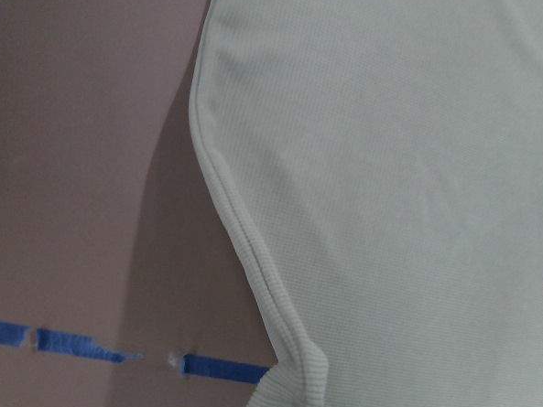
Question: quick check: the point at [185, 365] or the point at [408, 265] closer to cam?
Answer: The point at [185, 365].

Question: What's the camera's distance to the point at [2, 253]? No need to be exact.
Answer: 20 centimetres.

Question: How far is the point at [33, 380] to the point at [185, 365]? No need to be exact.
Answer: 7 centimetres.

